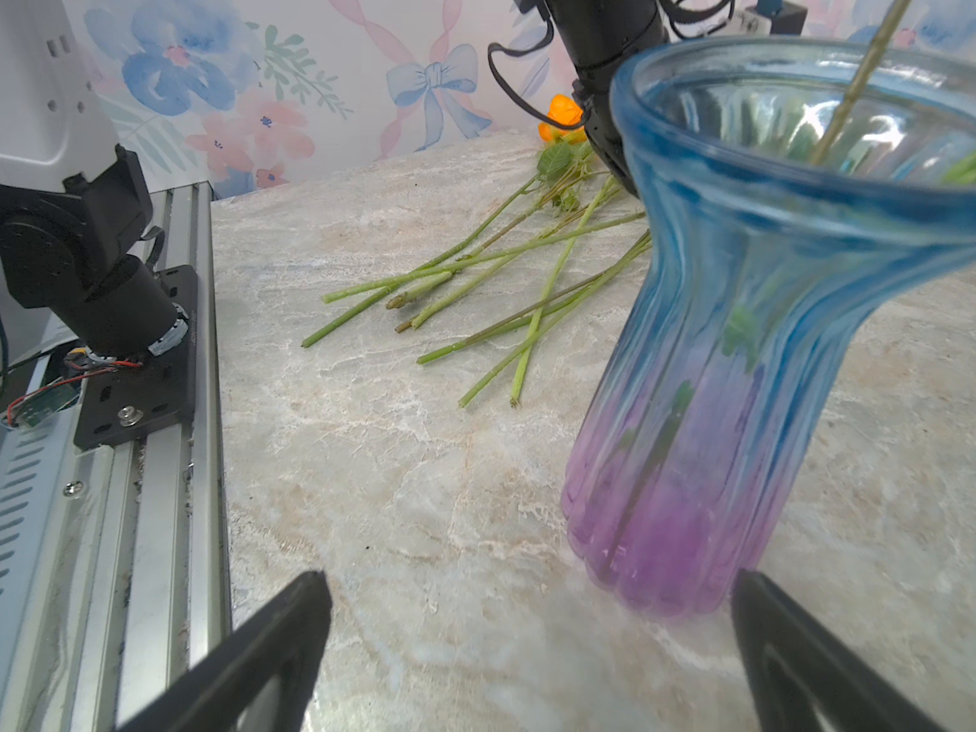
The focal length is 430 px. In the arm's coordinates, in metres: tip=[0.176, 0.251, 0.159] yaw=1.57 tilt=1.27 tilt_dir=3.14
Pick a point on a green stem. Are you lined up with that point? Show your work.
Green stem: at (608, 224)
Spot straight below the gripper: (528, 713)
Offset right in the image ~ 0.092 m
Offset up in the image ~ 0.403 m
Image right, in the arm's axes = (cos(yaw), sin(yaw)) = (cos(1.57), sin(1.57)) = (0.001, 1.000)
Image up, in the arm's axes = (-sin(yaw), cos(yaw)) = (-1.000, 0.001)
Move = offset right * image right + offset up * image up = 0.092 * (0.001, 1.000) + 0.403 * (-1.000, 0.001) = (-0.403, 0.092) m
Goal = tip + move = (0.176, 0.251) + (-0.403, 0.092) = (-0.227, 0.343) m
Length of the move = sqrt((-0.403)**2 + 0.092**2) = 0.413 m
Lined up (within 0.02 m)? 0.413 >= 0.02, so no
